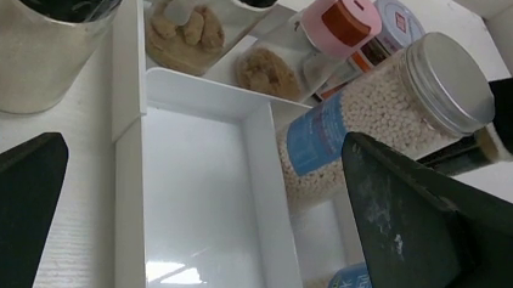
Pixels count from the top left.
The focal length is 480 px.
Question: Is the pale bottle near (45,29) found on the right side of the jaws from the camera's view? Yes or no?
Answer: No

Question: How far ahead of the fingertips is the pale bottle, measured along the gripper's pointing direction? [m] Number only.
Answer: 0.073

